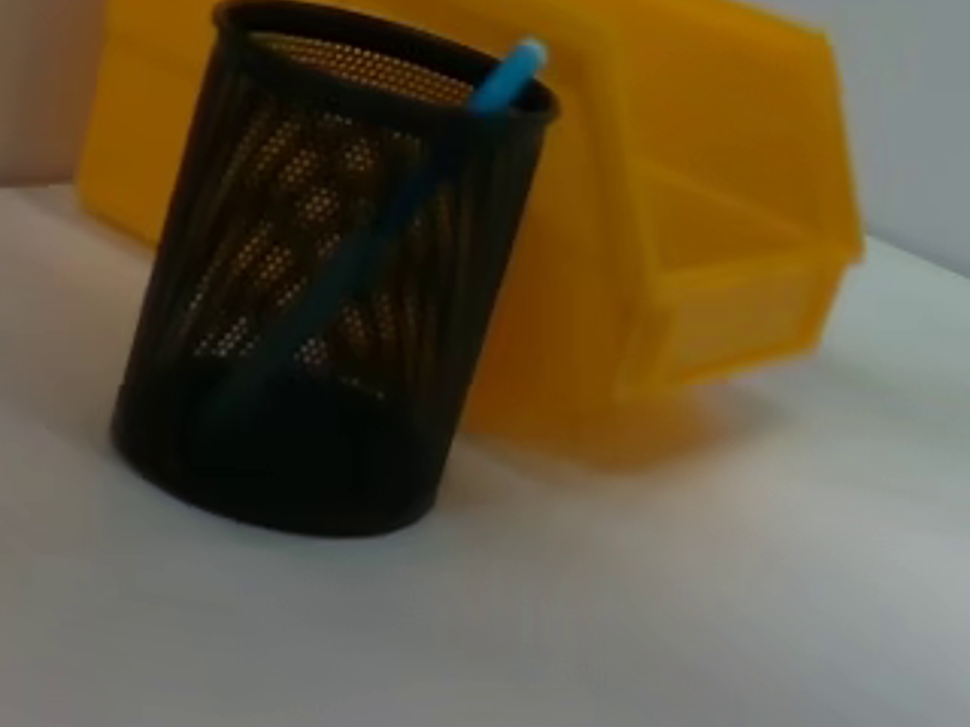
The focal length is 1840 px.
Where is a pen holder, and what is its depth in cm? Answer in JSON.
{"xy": [344, 216], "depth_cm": 40.0}
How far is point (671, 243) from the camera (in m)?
0.60
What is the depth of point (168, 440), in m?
0.42
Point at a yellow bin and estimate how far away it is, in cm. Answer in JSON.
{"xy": [707, 149], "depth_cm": 59.6}
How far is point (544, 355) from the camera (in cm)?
48.5
